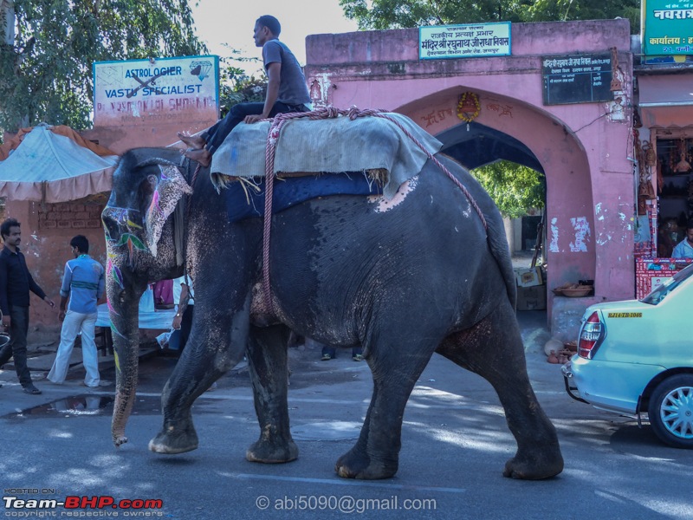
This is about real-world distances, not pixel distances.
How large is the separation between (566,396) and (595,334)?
7.85 ft

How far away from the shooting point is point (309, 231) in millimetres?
4781

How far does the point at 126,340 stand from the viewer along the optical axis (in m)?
5.33

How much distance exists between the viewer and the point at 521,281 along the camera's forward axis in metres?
14.5

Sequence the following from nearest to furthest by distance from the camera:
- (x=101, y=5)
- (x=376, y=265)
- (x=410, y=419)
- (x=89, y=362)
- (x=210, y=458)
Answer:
1. (x=376, y=265)
2. (x=210, y=458)
3. (x=410, y=419)
4. (x=89, y=362)
5. (x=101, y=5)

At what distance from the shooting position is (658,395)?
21.1 ft

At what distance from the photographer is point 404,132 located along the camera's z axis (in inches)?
191

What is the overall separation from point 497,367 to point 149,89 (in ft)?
29.3

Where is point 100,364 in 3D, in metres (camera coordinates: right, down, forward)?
(-3.31, 1.40, 11.04)

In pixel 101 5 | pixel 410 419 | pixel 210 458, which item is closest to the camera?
pixel 210 458

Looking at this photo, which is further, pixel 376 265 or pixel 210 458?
pixel 210 458

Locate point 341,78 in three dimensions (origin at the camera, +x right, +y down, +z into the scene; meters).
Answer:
(-0.07, -2.74, 12.38)

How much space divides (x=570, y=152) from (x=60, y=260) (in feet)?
26.4

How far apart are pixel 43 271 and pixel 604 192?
8491 millimetres

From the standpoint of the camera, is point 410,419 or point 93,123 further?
point 93,123

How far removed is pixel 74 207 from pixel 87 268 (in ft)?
11.1

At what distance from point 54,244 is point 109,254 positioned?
25.7ft

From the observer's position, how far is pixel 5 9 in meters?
15.7

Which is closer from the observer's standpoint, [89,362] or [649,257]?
[89,362]

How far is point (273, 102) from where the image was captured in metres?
5.21

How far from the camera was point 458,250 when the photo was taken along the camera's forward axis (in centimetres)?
464

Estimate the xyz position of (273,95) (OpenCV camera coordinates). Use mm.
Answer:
(-463, -1039, 5199)

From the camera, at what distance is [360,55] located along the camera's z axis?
12.4 meters
